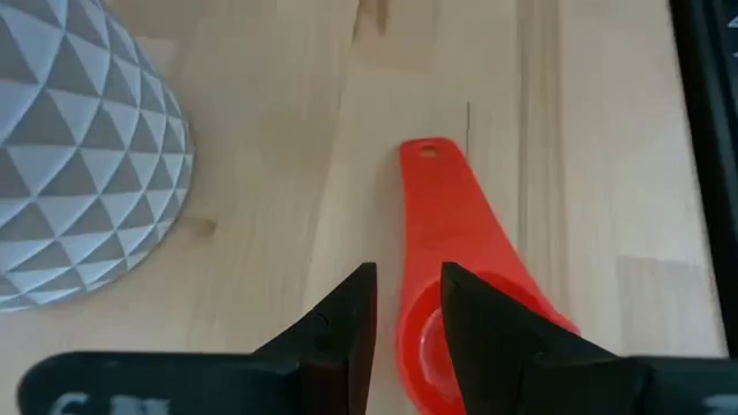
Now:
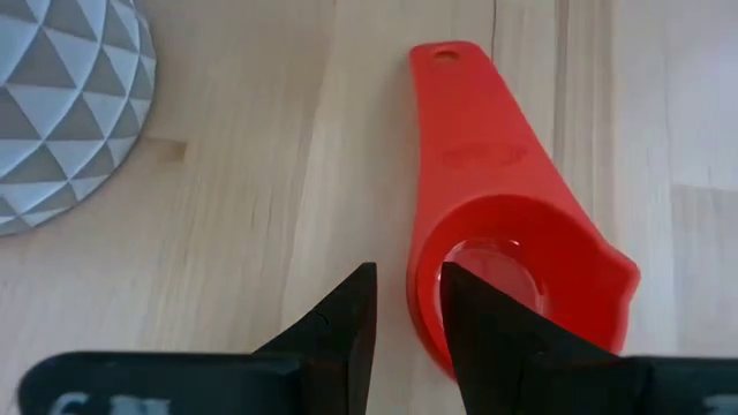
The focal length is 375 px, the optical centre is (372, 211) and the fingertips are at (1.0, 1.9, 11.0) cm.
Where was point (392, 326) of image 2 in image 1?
[384, 381]
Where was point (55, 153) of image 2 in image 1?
[120, 237]
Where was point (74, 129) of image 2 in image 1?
[134, 216]
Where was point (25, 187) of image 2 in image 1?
[95, 263]
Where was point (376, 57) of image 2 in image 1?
[372, 150]
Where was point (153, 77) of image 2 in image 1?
[191, 168]
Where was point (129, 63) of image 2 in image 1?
[174, 162]
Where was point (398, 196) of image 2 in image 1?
[389, 268]
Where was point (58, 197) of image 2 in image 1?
[114, 269]
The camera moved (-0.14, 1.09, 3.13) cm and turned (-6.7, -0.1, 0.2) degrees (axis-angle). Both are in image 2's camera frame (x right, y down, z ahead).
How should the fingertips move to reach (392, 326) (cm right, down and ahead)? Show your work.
Match in image 1: (384, 381)
Lens distortion: small
Corrected for the turn = (384, 381) rotated by (6.7, 0.1, -0.2) degrees = (385, 331)
Parallax in x = 385 - 392 = -7 px, too small to triangulate
Depth by eye: about 13.0 cm
Right of the camera = (x - centre x) * depth / focal length = (392 - 372) * 13.0 / 375 = 0.7 cm
Down from the camera = (y - centre y) * depth / focal length = (326 - 211) * 13.0 / 375 = 4.0 cm
From the fingertips = (right, down, depth) - fingertips = (0.7, 4.0, 13.0) - (1.0, 1.9, 11.0) = (-0.3, 2.1, 2.0) cm
Between the fingers? no
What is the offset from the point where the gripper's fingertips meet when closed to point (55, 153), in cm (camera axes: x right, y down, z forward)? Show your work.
Match in image 1: (120, 237)
Lens distortion: small
Corrected for the turn = (120, 237) rotated by (6.7, 0.1, -0.2) degrees = (121, 194)
Parallax in x = 121 - 55 = 66 px
Pixels from centre = 121 - 372 = -251 px
Depth = (focal length * move right - pixels from centre * move ahead) / parallax = (375 * (-0.14) - (-251) * 3.13) / 66 = (-52.5 - (-785.63)) / 66 = 733.13 / 66 = 11.1 cm
Right of the camera = (x - centre x) * depth / focal length = (55 - 372) * 11.1 / 375 = -9.4 cm
Down from the camera = (y - centre y) * depth / focal length = (153 - 211) * 11.1 / 375 = -1.7 cm
From the fingertips = (right, down, depth) - fingertips = (-9.4, -1.7, 11.1) - (1.0, 1.9, 11.0) = (-10.4, -3.6, 0.1) cm
Between the fingers? no
